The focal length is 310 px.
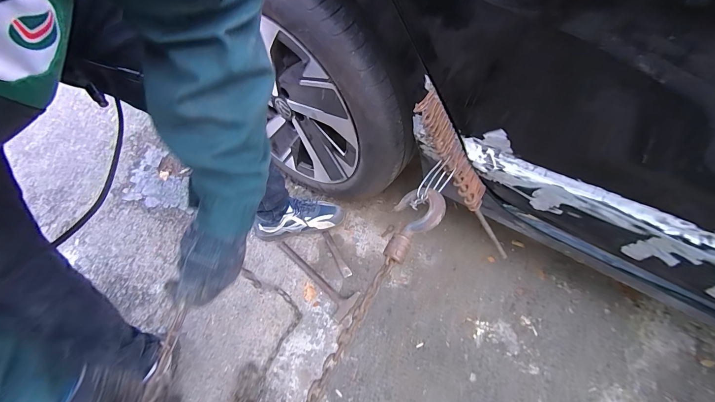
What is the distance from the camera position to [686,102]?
749mm

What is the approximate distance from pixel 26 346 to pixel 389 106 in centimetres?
64.0

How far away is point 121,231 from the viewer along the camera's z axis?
103.0 cm

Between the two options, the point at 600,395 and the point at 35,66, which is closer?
the point at 35,66

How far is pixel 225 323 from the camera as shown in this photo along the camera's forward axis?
2.764 ft

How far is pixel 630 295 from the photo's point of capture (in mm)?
811

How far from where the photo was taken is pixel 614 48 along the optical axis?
0.784 metres

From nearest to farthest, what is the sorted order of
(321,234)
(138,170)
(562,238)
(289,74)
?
(562,238)
(289,74)
(321,234)
(138,170)

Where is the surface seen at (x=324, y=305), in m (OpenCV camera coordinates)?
(-0.092, 0.283, 0.854)

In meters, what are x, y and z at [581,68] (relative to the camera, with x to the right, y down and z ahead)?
(0.602, -0.357, 0.852)

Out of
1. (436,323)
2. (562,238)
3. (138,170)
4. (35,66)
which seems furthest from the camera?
(138,170)

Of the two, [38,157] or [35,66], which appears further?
[38,157]

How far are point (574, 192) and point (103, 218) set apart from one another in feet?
4.409

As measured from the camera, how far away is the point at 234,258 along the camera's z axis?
38.8 centimetres

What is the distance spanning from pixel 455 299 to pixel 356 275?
0.273 meters

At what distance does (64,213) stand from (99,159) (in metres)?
0.266

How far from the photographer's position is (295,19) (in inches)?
21.29

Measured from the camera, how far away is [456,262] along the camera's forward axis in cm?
89.6

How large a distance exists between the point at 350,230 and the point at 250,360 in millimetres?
439

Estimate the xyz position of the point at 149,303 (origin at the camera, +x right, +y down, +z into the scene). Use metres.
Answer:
(-0.595, 0.294, 0.892)

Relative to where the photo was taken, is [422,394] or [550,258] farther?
[550,258]

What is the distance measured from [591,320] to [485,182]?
0.539m

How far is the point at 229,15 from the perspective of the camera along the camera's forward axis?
26.4 cm
